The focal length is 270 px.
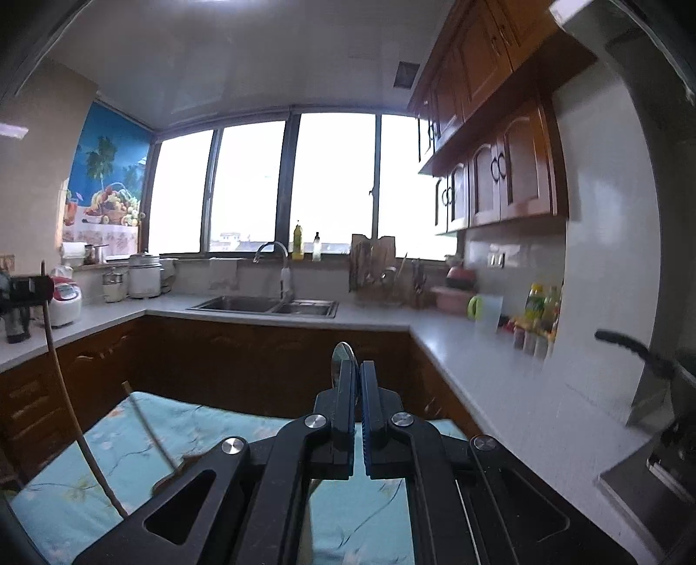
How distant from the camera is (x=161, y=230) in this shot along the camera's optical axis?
180.6cm

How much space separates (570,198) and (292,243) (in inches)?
63.03

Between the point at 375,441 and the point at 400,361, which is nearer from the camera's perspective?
the point at 375,441

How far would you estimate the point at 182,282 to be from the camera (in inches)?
67.25

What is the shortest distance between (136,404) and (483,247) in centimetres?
185.2

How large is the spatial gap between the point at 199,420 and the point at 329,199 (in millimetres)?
1692

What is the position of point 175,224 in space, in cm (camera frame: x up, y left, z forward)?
(61.4, 147.7, 180.9)

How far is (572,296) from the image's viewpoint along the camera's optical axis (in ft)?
1.835

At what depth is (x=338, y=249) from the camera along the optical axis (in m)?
1.823

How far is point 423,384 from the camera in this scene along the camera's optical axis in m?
0.926

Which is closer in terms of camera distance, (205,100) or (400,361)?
(400,361)

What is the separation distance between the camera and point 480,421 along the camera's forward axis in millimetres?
465

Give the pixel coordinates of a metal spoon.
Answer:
[342, 354]

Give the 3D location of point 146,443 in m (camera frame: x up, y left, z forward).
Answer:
(-0.277, 0.397, 0.339)

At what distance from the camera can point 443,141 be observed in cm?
112.9

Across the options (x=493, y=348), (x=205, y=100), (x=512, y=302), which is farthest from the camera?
(x=205, y=100)

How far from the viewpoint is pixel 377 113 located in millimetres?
1716

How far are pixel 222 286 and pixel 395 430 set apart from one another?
1.872 m
